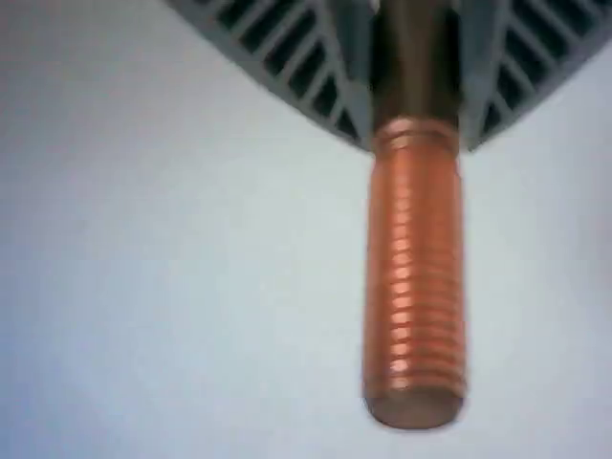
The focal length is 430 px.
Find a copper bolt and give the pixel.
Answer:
[413, 288]

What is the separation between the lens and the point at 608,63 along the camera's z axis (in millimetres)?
174
